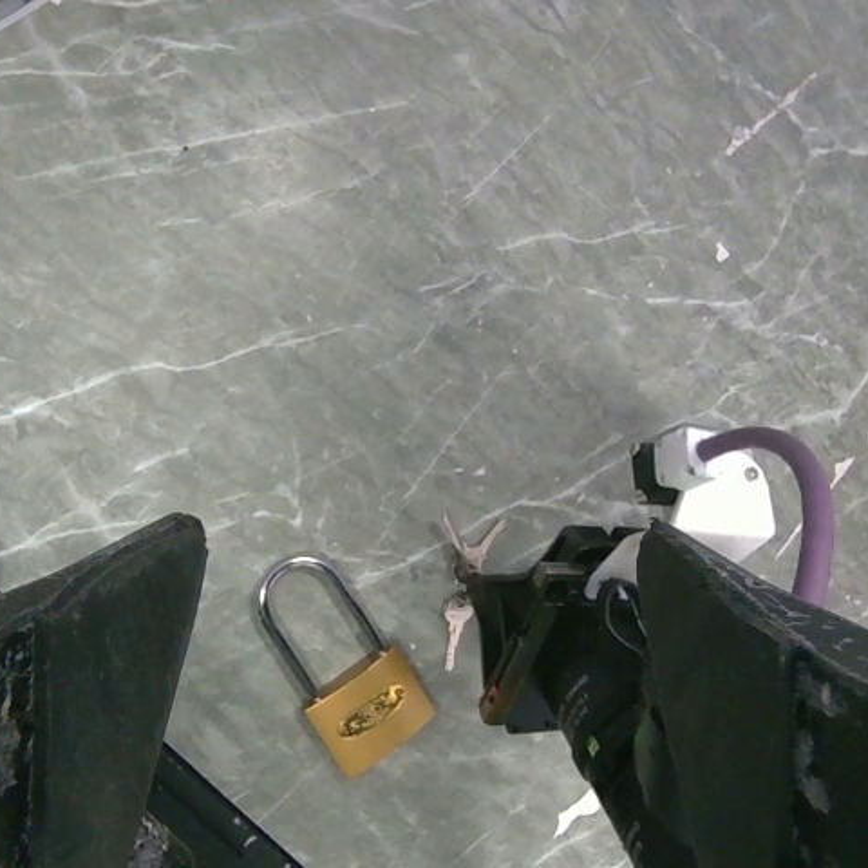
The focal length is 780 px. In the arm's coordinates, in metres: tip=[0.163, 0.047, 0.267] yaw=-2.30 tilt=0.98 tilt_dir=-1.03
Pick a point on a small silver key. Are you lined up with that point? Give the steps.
Small silver key: at (454, 606)
Where the gripper would land, going straight down: (224, 487)
Error right in the image ≈ 0.125 m
Error up in the image ≈ -0.067 m
Image right, in the arm's axes = (cos(yaw), sin(yaw)) = (cos(-2.30), sin(-2.30)) = (-0.666, -0.746)
Image up, in the arm's axes = (-sin(yaw), cos(yaw)) = (0.746, -0.666)
Move = error right × image right + error up × image up = 0.125 × (-0.666, -0.746) + (-0.067) × (0.746, -0.666) = (-0.133, -0.049) m
New position = tip + move = (0.163, 0.047) + (-0.133, -0.049) = (0.030, -0.002) m
Distance to move = √((-0.133)² + (-0.049)²) = 0.142 m
Lined up (within 0.02 m)? 0.142 ≥ 0.02, so no
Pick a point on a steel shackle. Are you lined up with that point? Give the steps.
Steel shackle: at (301, 561)
Where the gripper would land, going straight down: (224, 487)
Error right in the image ≈ 0.038 m
Error up in the image ≈ -0.038 m
Image right, in the arm's axes = (cos(yaw), sin(yaw)) = (cos(-2.30), sin(-2.30)) = (-0.666, -0.746)
Image up, in the arm's axes = (-sin(yaw), cos(yaw)) = (0.746, -0.666)
Move = error right × image right + error up × image up = 0.038 × (-0.666, -0.746) + (-0.038) × (0.746, -0.666) = (-0.054, -0.003) m
New position = tip + move = (0.163, 0.047) + (-0.054, -0.003) = (0.109, 0.044) m
Distance to move = √((-0.054)² + (-0.003)²) = 0.054 m
Lined up (within 0.02 m)? 0.054 ≥ 0.02, so no
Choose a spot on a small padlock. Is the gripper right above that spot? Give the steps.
Small padlock: at (369, 709)
Where the gripper would land, going straight down: (224, 487)
Error right in the image ≈ 0.072 m
Error up in the image ≈ -0.114 m
Image right, in the arm's axes = (cos(yaw), sin(yaw)) = (cos(-2.30), sin(-2.30)) = (-0.666, -0.746)
Image up, in the arm's axes = (-sin(yaw), cos(yaw)) = (0.746, -0.666)
Move = error right × image right + error up × image up = 0.072 × (-0.666, -0.746) + (-0.114) × (0.746, -0.666) = (-0.133, 0.022) m
New position = tip + move = (0.163, 0.047) + (-0.133, 0.022) = (0.030, 0.069) m
Distance to move = √((-0.133)² + 0.022²) = 0.135 m
Lined up (within 0.02 m)? 0.135 ≥ 0.02, so no
